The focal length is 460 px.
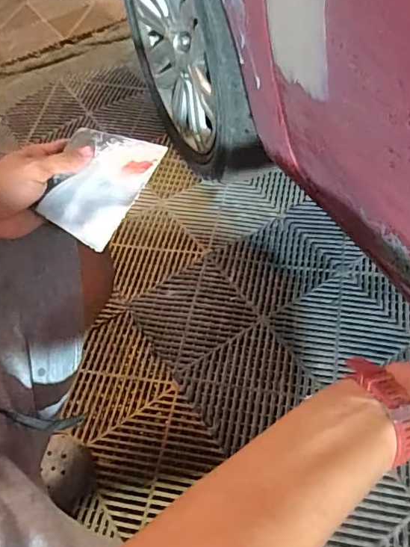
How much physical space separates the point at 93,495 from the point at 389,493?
0.46 meters

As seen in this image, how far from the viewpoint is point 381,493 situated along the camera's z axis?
2.203ft

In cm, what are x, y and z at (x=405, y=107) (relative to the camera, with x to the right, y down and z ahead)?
(17.8, -14.4, 39.5)

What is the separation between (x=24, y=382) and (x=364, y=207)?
42.2cm

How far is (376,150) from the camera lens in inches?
18.46

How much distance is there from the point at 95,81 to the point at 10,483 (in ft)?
3.94

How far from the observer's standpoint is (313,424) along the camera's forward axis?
0.996 ft

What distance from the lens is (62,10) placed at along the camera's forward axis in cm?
177.5

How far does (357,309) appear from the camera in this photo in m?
0.87

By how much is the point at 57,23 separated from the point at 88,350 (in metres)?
1.41

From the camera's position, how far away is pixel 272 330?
2.822ft

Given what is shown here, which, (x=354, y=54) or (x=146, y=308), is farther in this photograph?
(x=146, y=308)

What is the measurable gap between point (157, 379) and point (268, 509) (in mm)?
590

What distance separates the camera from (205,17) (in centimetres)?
73.2

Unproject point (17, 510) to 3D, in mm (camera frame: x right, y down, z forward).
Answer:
(-165, 214, 423)

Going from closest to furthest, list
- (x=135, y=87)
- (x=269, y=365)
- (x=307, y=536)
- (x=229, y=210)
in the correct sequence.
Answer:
(x=307, y=536)
(x=269, y=365)
(x=229, y=210)
(x=135, y=87)

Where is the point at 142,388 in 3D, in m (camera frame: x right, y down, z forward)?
(-0.106, 0.210, 0.834)

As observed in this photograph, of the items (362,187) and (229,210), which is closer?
(362,187)

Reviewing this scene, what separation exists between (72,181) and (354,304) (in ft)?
1.94

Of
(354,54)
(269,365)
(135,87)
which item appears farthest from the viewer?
(135,87)

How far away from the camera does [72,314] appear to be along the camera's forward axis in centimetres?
50.4

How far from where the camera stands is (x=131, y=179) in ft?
1.67

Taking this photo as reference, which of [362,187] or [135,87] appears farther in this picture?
[135,87]
